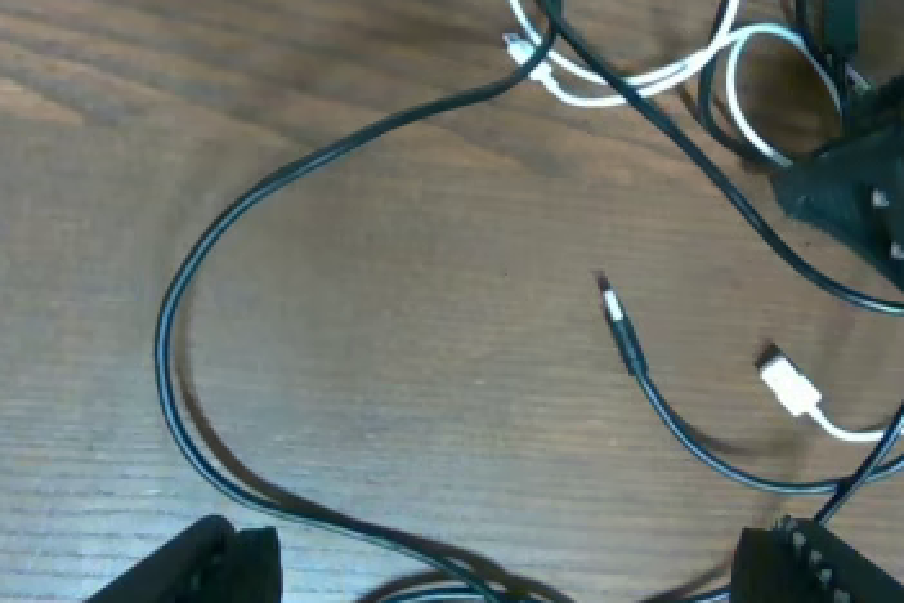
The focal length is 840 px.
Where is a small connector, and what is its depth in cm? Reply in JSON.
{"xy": [794, 387], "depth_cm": 35.1}
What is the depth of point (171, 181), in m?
0.297
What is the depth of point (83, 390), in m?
0.284
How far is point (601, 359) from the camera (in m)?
0.333
